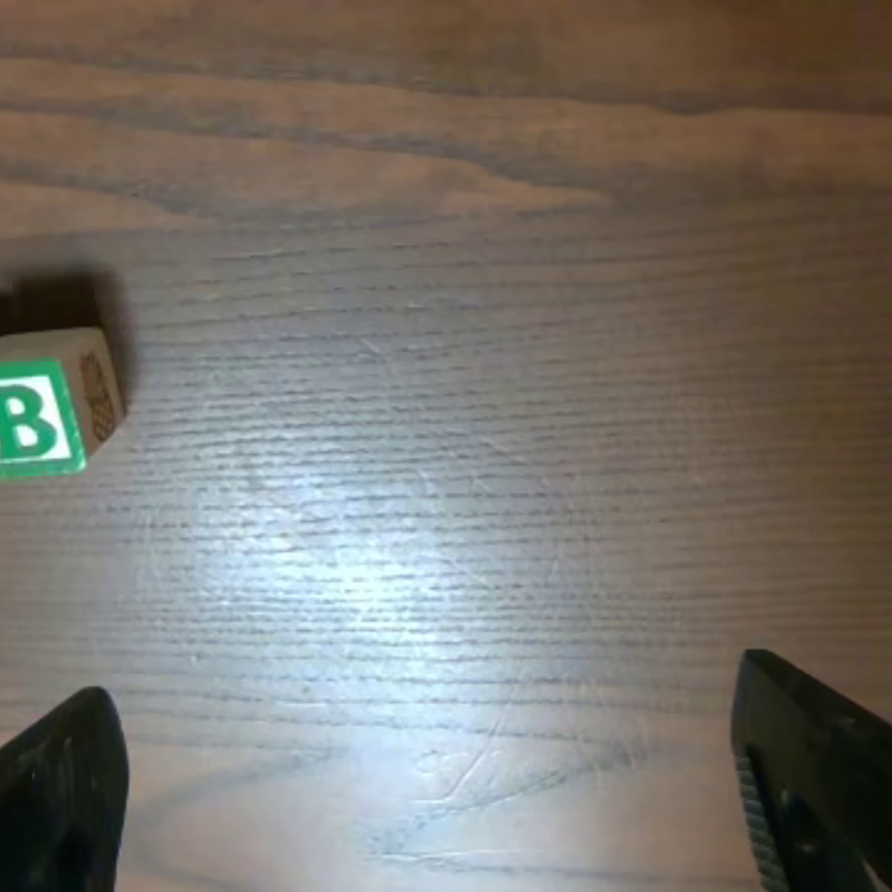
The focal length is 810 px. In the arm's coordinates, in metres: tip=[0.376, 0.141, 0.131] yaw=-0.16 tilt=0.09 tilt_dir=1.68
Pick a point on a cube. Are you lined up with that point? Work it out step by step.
Cube: at (38, 397)
Where the gripper would land: (415, 400)
Error right in the picture ~ -0.093 m
Error up in the picture ~ 0.009 m
Picture right, in the arm's axes = (cos(yaw), sin(yaw)) = (cos(-0.16), sin(-0.16)) = (0.987, -0.159)
Picture up, in the arm's axes = (-sin(yaw), cos(yaw)) = (0.159, 0.987)
Move = error right * picture right + error up * picture up = -0.093 * (0.987, -0.159) + 0.009 * (0.159, 0.987) = (-0.090, 0.024) m
New position = tip + move = (0.376, 0.141) + (-0.090, 0.024) = (0.286, 0.165) m
Distance to move = sqrt((-0.090)**2 + 0.024**2) = 0.093 m
Lined up (within 0.02 m)? 0.093 >= 0.02, so no
